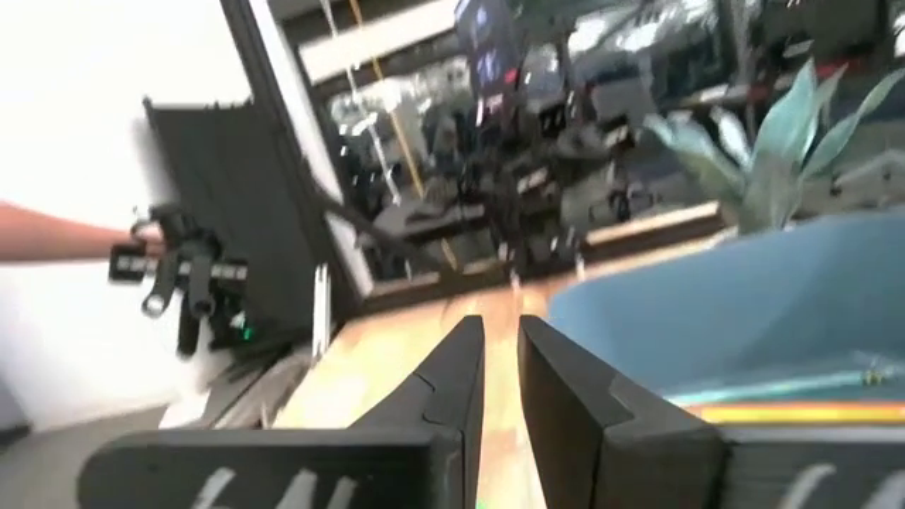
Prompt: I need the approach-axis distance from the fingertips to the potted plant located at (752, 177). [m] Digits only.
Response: 0.343

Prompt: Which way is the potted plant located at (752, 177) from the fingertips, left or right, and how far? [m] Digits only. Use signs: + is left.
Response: -0.269

